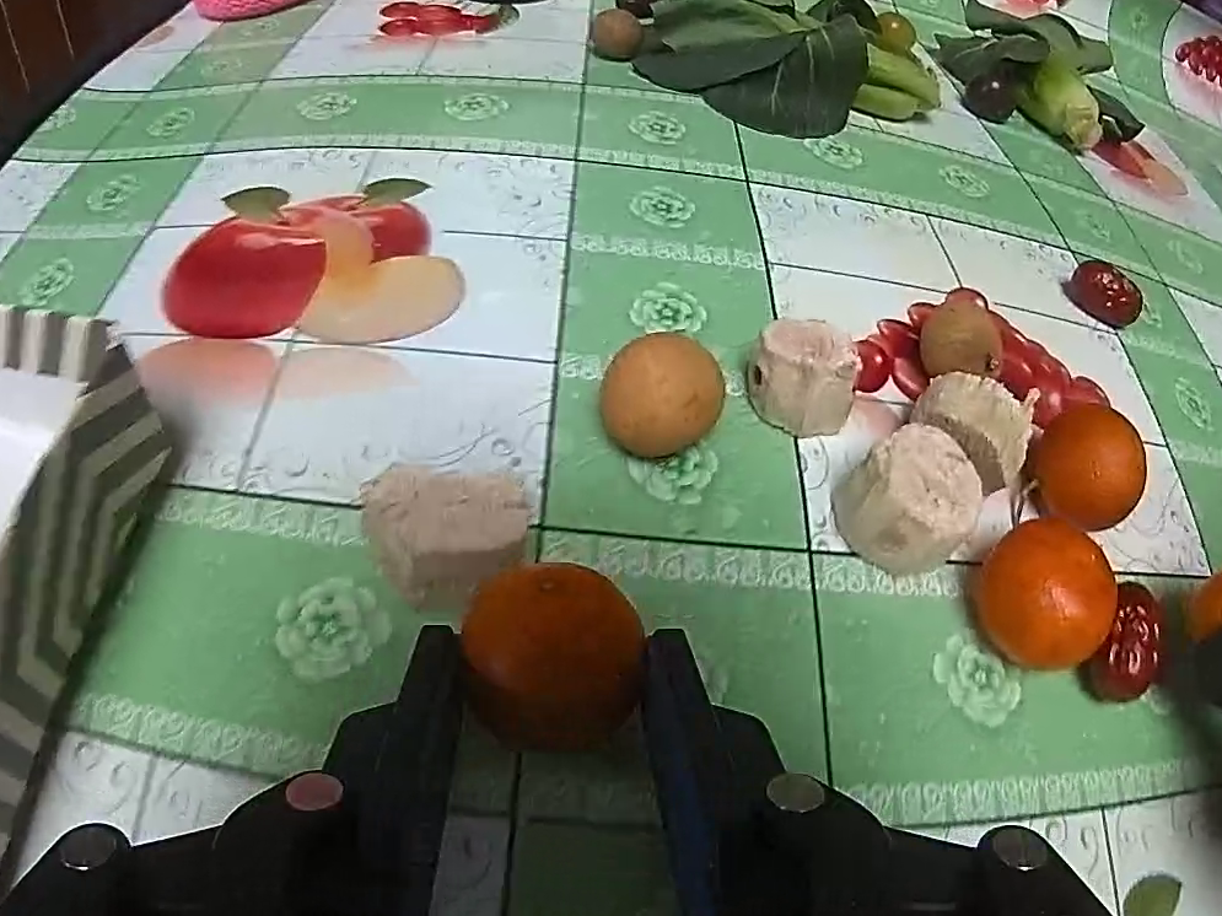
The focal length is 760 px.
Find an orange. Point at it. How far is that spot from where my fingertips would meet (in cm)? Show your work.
Where the fingertips would meet: at (547, 670), depth ~ 13.1 cm
Orange: at (554, 644), depth ~ 10.9 cm
Forward = object depth - fingertip depth = 10.9 - 13.1 = -2.2 cm
Right of the fingertips ~ 0.1 cm
Down from the fingertips ~ -1.0 cm
Distance = sqrt(forward**2 + right**2 + down**2) = sqrt((-2.2)**2 + 0.1**2 + (-1.0)**2) = 2.4 cm
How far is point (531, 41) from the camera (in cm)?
30.2
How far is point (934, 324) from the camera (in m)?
0.179
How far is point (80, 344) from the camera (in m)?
0.131
